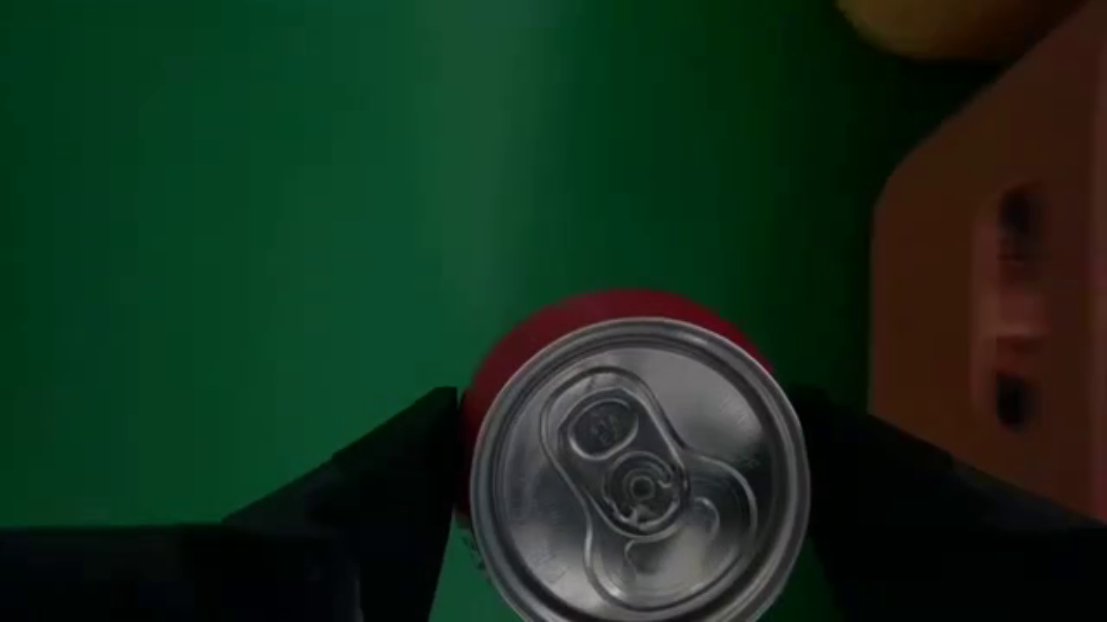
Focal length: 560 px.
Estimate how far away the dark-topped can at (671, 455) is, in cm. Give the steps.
Actual size ≈ 5.4 cm
Edge pixels: (473, 459), (804, 454)
Size in pixels = sqrt((804 - 473)^2 + (459 - 454)^2) = 331 px
Depth = focal length * actual size / size in pixels = 560 * 5.4 / 331 = 9.1 cm
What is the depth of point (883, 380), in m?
0.21
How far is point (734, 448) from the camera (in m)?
0.10
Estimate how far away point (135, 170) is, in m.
0.23
